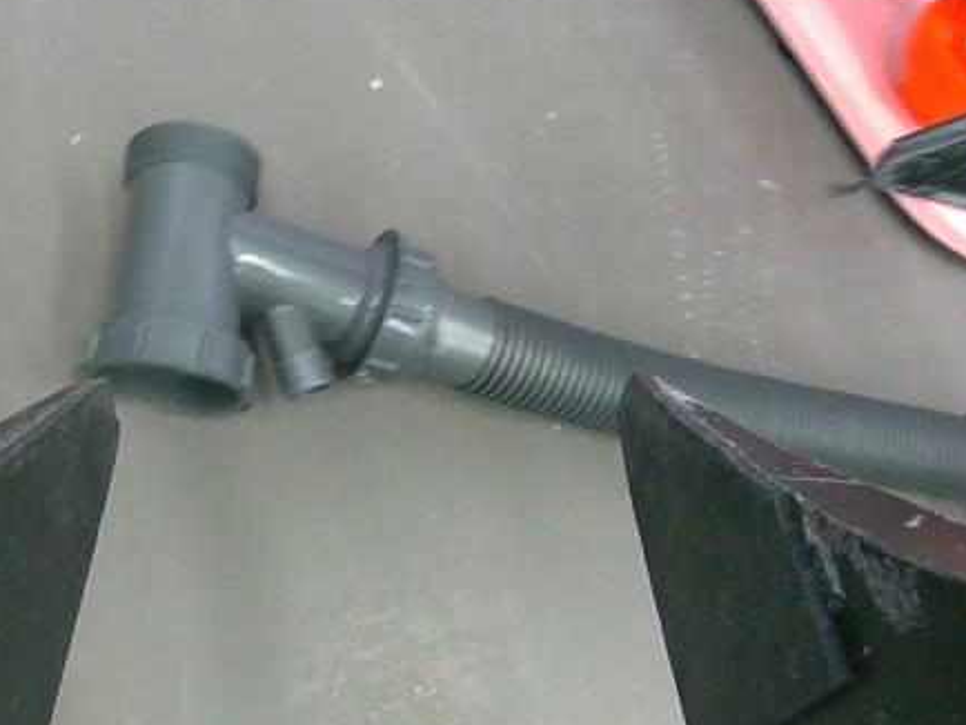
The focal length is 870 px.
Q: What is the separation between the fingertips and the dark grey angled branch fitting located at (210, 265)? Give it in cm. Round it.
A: I estimate 20 centimetres.
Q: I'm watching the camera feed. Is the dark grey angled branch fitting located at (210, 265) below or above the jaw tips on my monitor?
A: The dark grey angled branch fitting located at (210, 265) appears above the jaw tips in the 2D image.
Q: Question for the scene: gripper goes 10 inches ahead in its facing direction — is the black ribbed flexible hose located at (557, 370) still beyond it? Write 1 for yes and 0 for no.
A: 0
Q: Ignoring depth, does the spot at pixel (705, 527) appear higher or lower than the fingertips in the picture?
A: The spot at pixel (705, 527) is lower in the picture.
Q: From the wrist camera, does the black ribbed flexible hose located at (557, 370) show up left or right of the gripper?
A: Going by the photo, right.
